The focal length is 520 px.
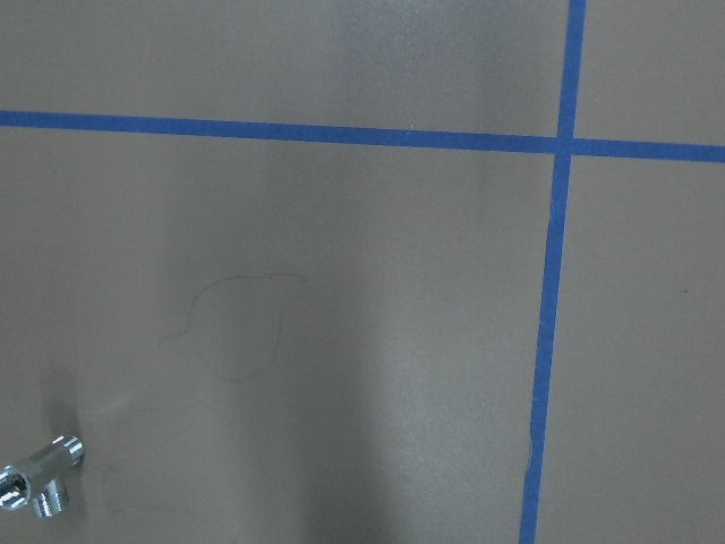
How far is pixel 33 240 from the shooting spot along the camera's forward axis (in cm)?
34.6

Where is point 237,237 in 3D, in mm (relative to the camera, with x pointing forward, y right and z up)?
(338, -81, 21)

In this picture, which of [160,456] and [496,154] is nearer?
[496,154]

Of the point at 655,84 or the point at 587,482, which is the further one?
the point at 587,482

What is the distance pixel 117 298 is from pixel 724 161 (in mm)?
392

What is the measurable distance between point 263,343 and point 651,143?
0.272m

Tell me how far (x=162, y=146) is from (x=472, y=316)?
22.7cm

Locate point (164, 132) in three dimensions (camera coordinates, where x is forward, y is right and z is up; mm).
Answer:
(335, -127, 89)

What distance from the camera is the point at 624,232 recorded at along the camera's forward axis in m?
0.322

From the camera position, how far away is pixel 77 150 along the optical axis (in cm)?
33.9

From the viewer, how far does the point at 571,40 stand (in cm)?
31.5

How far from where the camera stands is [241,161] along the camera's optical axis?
0.334m

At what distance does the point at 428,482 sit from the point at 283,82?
0.274 meters

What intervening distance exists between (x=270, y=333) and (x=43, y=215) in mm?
169

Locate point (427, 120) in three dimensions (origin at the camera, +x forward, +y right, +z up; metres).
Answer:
(0.324, 0.040, 0.093)

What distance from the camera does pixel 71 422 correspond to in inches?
13.93

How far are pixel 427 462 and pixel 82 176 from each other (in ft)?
0.962

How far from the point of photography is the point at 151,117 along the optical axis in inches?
13.18

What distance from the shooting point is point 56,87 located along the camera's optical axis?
337 millimetres

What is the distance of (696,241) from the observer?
0.320 meters
